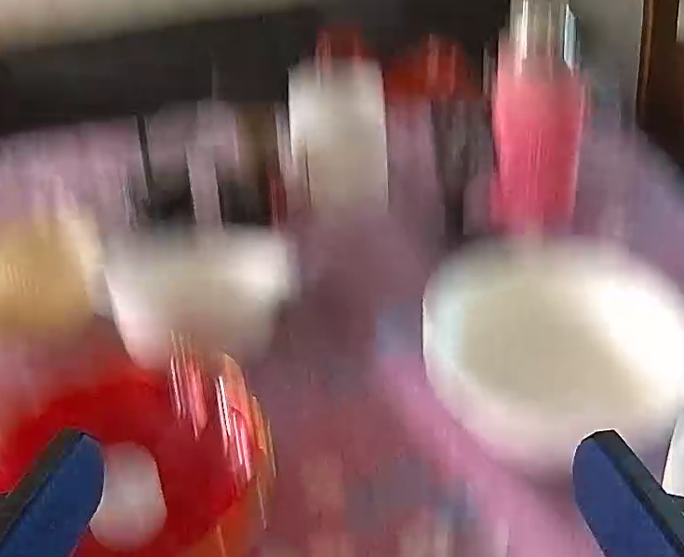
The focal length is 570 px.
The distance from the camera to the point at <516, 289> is 0.36 metres.
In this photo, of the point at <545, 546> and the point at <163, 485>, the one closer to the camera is the point at <545, 546>.
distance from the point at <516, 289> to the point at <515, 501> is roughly 0.14 metres
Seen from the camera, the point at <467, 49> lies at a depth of 1.44 metres.
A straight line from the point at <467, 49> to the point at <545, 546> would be 1.43 metres long.
